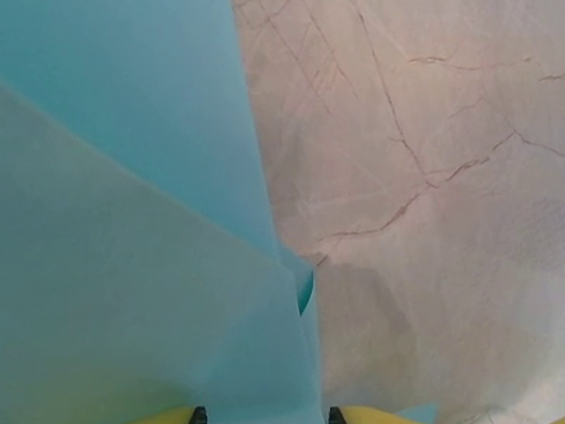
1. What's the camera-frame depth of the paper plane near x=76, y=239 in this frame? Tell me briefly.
Approximately 7.0cm.
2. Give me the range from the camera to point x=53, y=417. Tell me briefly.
Somewhere near 7.4cm.
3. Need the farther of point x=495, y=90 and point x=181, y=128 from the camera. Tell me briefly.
Point x=495, y=90 is the more distant one.
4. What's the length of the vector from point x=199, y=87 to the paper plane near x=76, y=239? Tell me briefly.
2.7cm or so.
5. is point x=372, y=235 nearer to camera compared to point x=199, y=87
No.
